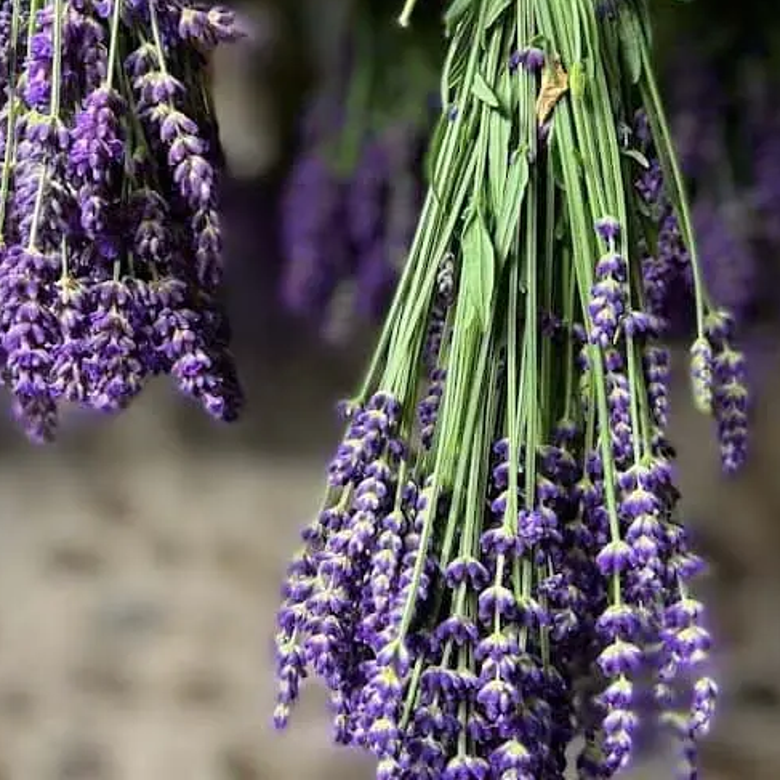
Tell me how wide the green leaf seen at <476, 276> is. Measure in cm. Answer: 1
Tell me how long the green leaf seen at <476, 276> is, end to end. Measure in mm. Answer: 35
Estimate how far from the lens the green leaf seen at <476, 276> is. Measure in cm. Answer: 60
